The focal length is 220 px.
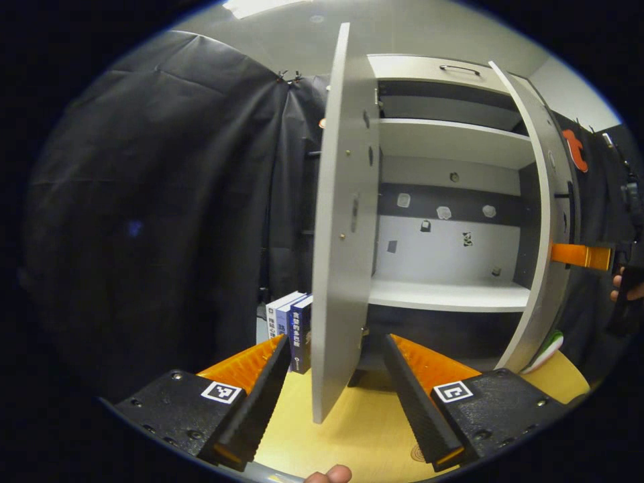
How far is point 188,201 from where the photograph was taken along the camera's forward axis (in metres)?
0.50

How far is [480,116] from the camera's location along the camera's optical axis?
42.3 cm

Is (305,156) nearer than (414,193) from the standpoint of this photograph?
No

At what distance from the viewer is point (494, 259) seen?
1.721 feet

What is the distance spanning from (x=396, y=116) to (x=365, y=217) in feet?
1.84

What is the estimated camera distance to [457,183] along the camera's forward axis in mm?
553

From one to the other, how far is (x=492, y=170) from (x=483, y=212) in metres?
0.17

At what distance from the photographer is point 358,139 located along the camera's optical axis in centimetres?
22.4

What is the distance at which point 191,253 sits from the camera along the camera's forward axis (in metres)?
0.54

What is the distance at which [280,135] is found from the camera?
0.72 meters

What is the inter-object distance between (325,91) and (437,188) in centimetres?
62.7

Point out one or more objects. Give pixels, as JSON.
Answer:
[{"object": "pale wall", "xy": [569, 90]}, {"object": "bright light", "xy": [257, 5]}]

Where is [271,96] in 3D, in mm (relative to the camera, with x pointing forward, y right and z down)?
(659, -217, -663)

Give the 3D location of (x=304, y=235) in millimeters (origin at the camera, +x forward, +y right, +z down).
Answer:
(774, -65, -26)

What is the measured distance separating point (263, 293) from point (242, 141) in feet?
2.06

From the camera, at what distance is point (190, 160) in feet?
1.56

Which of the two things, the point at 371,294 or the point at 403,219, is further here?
the point at 403,219

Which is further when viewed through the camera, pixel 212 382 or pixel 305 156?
pixel 305 156
